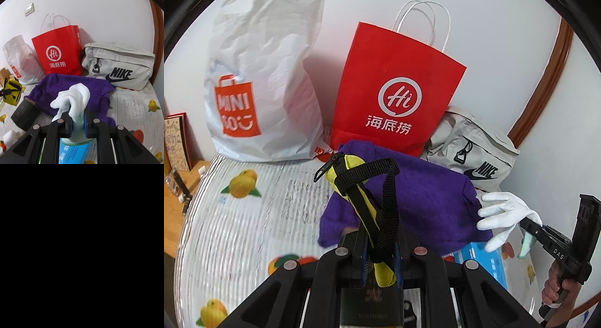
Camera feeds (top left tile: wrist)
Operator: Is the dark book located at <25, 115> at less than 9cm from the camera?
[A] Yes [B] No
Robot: B
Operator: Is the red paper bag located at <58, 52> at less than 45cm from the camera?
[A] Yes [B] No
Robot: A
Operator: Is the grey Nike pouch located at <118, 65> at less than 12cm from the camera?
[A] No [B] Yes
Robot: A
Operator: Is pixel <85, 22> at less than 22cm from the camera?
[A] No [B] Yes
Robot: A
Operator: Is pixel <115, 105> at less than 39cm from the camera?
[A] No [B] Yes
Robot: B
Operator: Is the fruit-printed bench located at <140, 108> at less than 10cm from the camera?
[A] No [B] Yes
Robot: A
